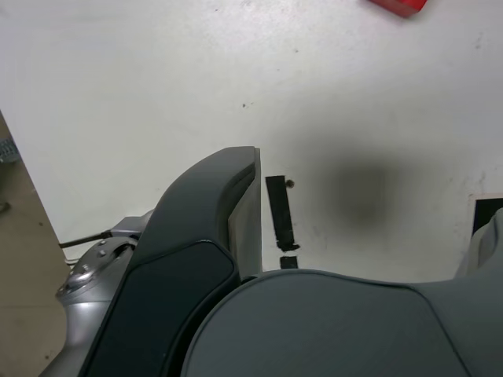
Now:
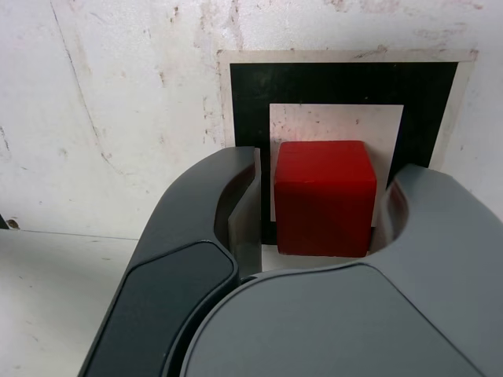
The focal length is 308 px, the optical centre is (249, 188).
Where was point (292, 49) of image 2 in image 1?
out of view
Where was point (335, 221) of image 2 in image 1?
out of view
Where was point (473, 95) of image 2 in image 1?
out of view
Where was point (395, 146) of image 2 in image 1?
out of view
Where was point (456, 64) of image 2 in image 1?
out of view
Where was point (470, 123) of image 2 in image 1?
out of view
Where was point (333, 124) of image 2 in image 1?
out of view
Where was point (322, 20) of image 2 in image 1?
out of view
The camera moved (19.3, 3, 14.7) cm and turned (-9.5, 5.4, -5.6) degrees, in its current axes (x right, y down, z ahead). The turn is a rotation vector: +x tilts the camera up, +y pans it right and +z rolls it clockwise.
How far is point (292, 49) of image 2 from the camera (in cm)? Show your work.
Same point in image 1: out of view, so can't triangulate
Estimated depth ≈ 13.0 cm
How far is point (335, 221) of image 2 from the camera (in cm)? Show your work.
Same point in image 1: out of view, so can't triangulate
Estimated depth ≈ 12.1 cm
